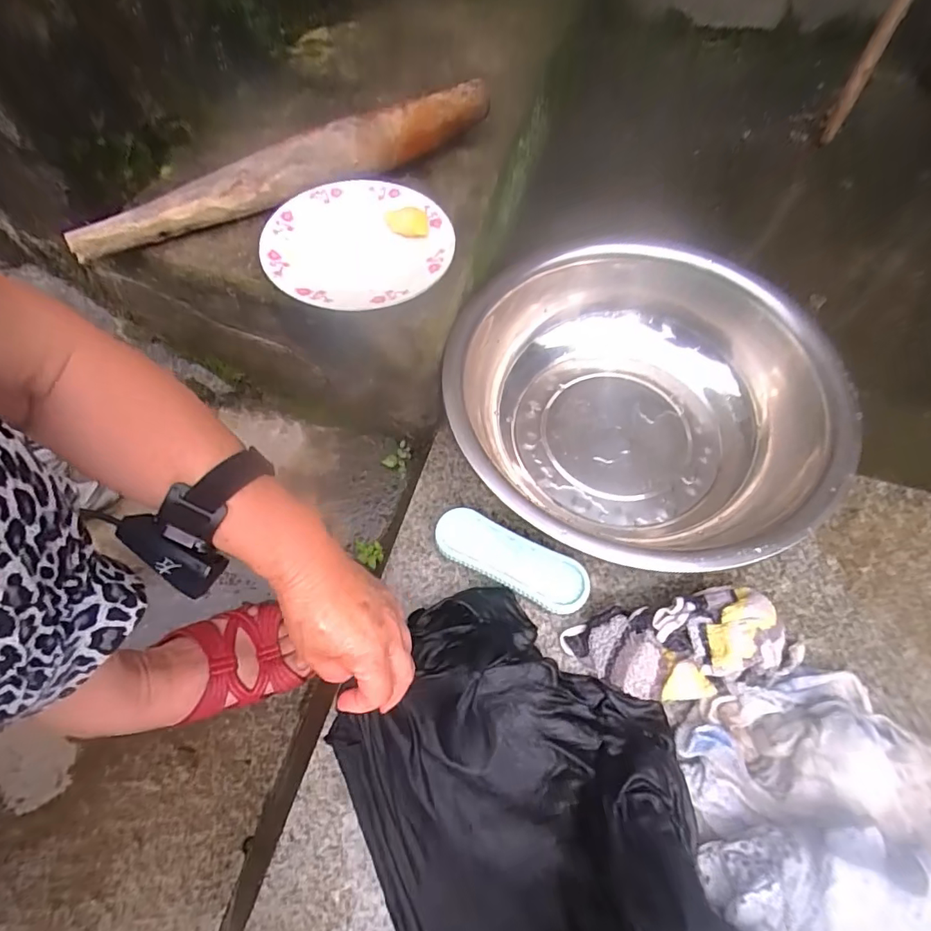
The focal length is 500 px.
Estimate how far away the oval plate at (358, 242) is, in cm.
46.3
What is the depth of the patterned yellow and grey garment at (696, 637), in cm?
43.3
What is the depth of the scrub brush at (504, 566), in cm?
48.7
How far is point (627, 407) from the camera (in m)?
0.458
